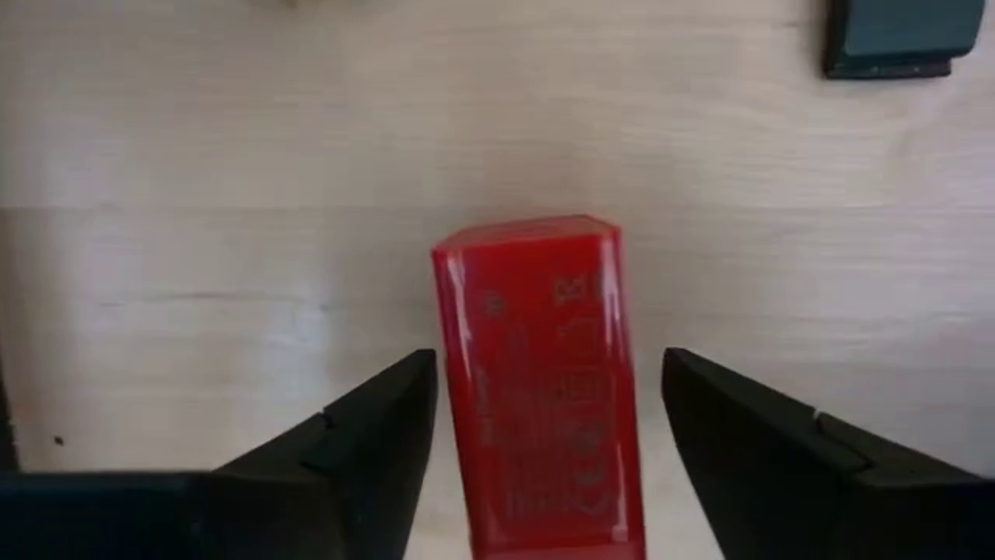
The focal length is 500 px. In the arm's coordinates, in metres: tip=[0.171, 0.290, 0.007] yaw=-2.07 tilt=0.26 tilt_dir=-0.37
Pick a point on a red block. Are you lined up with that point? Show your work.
Red block: at (540, 381)
Going straight down, the gripper lands at: (548, 369)
Error right in the image ≈ -0.003 m
Error up in the image ≈ 0.008 m (as if seen from straight overhead; perspective puts the point's pixel below the landing spot)
Image right, in the arm's axes = (cos(yaw), sin(yaw)) = (cos(-2.07), sin(-2.07)) = (-0.479, -0.878)
Image up, in the arm's axes = (-sin(yaw), cos(yaw)) = (0.878, -0.479)
Move = error right × image right + error up × image up = -0.003 × (-0.479, -0.878) + 0.008 × (0.878, -0.479) = (0.008, -0.001) m
Target = tip + move = (0.171, 0.290) + (0.008, -0.001) = (0.179, 0.289) m
Length of the move = √(0.008² + (-0.001)²) = 0.008 m
Lined up (within 0.02 m)? 0.008 < 0.02, so yes
